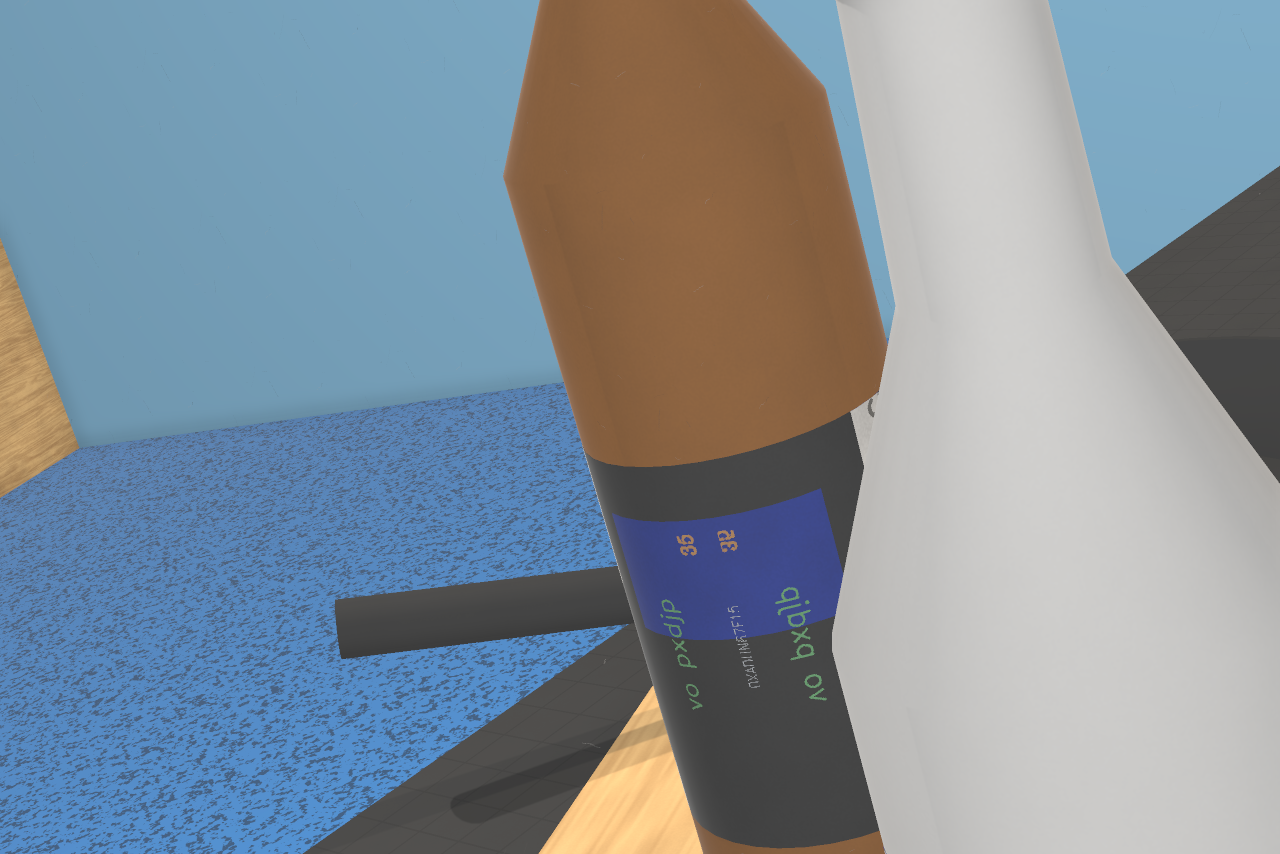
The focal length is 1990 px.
Input: Identify whichever of the point at x=788, y=543 and the point at x=63, y=356 lies farther from the camera.
Output: point at x=63, y=356
Input: State how much farther from the camera the point at x=825, y=715 is than the point at x=998, y=652. I need it in centimeters. Just the number.
Output: 25.3
Input: Which is more close to camera, the point at x=884, y=311 or the point at x=747, y=771?
Output: point at x=747, y=771
Input: Estimate the camera's range to the point at x=442, y=502. I need it in centimeters. Just the number.
Output: 311.7
